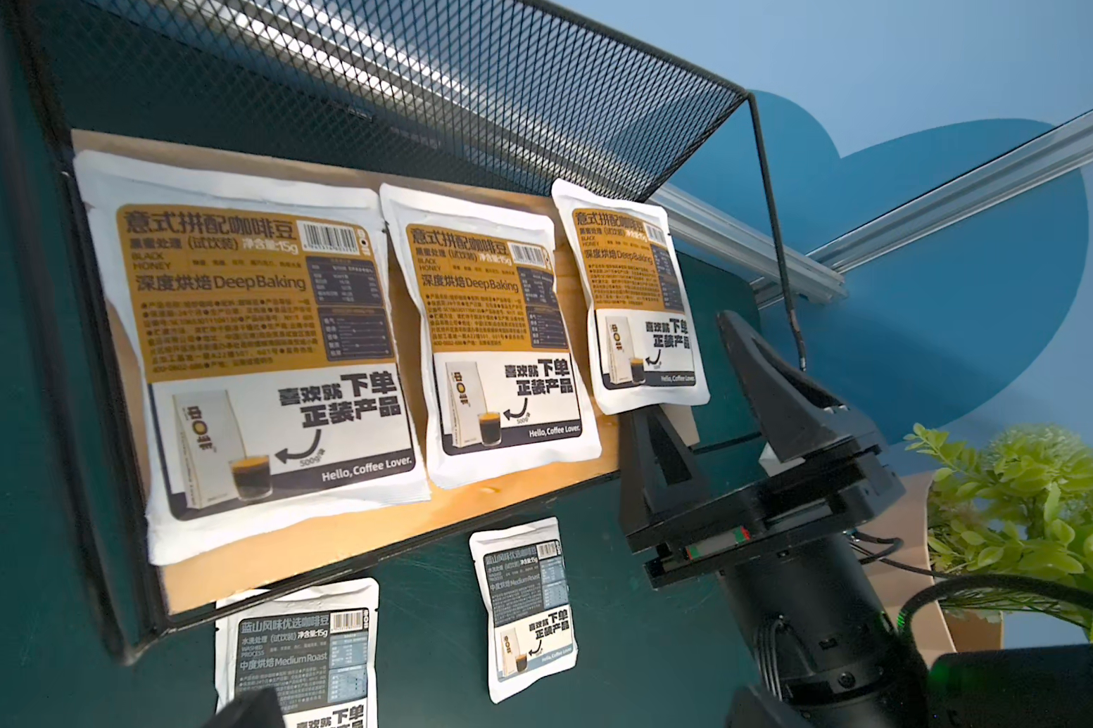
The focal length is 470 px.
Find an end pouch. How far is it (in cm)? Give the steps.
Pixel: (630, 294)
Edges: (610, 200), (654, 405)
Apparent span = √((654 − 610)² + (405 − 200)²) = 210 px
Physical span ≈ 12.1 cm
Depth = focal length × physical span / apparent span = 470 × 12.1 / 210 = 27.1 cm
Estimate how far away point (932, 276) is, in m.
0.591
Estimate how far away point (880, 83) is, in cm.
42.7
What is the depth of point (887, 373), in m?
0.630
